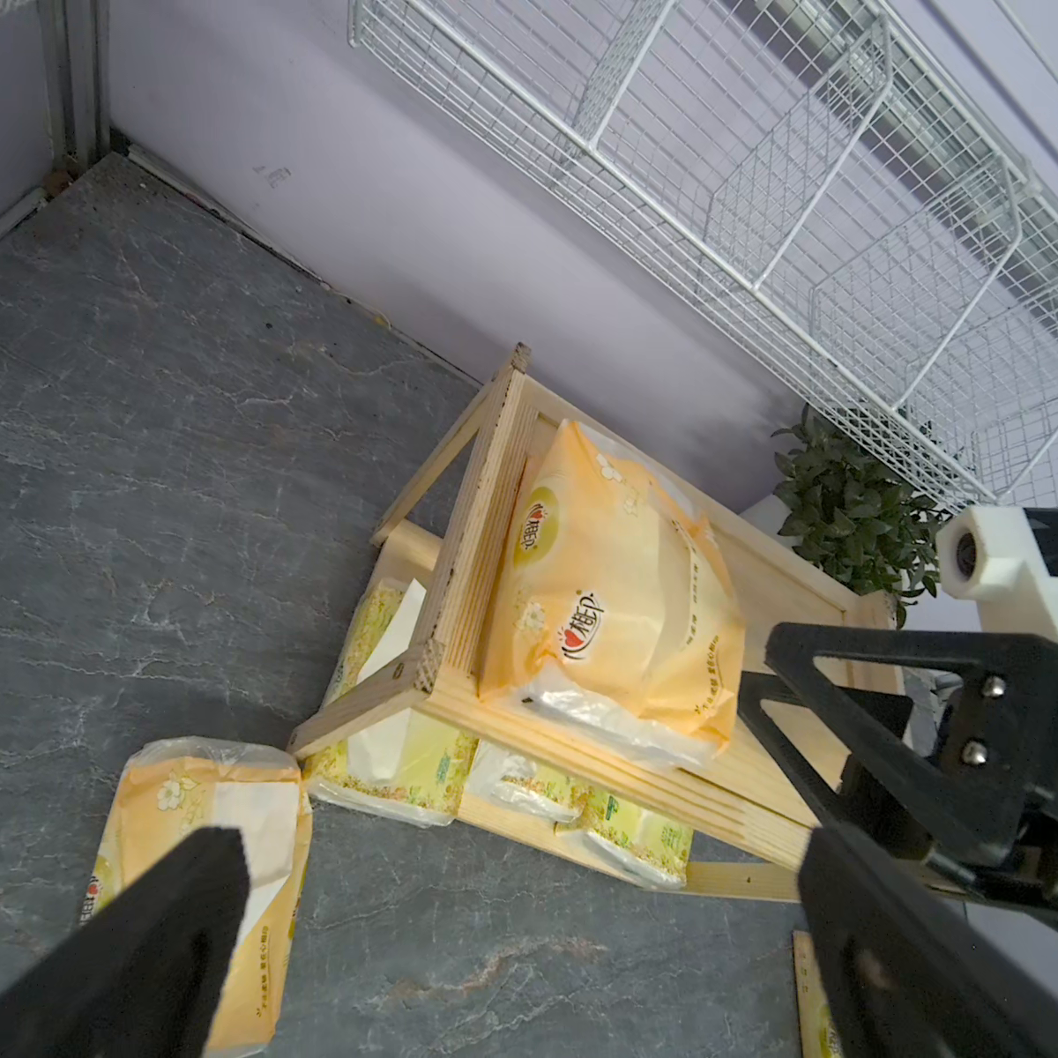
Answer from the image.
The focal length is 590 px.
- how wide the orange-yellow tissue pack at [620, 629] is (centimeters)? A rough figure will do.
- Looks like 11 cm.
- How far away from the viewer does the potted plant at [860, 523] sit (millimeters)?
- Roughly 504 mm from the viewpoint.
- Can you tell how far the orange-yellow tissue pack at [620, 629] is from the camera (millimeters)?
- Estimated at 228 mm.
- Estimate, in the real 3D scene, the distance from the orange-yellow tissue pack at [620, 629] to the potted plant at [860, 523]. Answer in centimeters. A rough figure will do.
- Just about 38 cm.
